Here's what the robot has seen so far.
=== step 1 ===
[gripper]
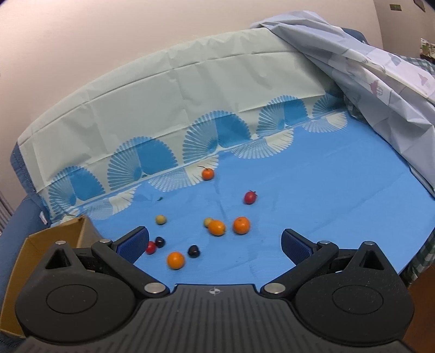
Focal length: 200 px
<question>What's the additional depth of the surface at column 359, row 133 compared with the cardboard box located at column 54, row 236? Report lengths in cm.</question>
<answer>17.6 centimeters</answer>
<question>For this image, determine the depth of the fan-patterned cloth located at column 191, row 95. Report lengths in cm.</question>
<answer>66.4 centimeters</answer>
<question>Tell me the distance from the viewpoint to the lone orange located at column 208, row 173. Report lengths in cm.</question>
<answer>61.9 centimeters</answer>
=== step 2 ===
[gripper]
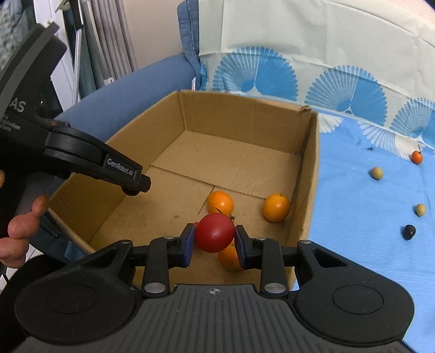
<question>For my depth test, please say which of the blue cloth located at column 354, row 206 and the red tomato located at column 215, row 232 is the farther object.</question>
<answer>the blue cloth</answer>
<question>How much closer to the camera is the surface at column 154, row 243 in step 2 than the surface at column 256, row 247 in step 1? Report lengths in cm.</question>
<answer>30.7 centimeters</answer>
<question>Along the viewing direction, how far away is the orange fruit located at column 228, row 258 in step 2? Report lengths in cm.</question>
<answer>21.7 centimeters</answer>
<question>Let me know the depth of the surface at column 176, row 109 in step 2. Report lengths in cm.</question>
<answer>40.3 centimeters</answer>
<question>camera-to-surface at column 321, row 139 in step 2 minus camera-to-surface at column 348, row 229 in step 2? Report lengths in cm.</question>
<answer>16.3 centimeters</answer>
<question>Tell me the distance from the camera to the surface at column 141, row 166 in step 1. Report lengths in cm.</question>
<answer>70.0 centimeters</answer>
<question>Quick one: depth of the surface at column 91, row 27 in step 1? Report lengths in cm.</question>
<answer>54.1 centimeters</answer>
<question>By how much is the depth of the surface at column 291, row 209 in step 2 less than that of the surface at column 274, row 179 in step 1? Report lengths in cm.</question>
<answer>27.1 centimeters</answer>
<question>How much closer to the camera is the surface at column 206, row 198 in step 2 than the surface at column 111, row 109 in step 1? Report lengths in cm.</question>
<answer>29.3 centimeters</answer>
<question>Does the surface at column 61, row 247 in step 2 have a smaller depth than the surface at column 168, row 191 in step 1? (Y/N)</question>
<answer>Y</answer>
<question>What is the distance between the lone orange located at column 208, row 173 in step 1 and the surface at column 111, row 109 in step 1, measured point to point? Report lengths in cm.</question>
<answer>40.6 centimeters</answer>
